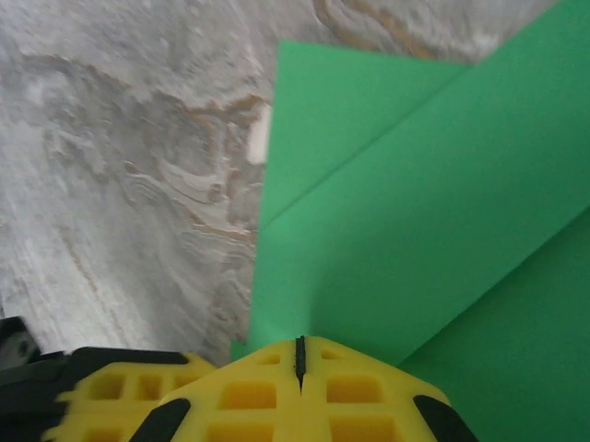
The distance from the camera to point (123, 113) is 6.4 in.
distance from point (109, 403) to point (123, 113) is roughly 4.7 in
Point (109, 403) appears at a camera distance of 4.3 in.
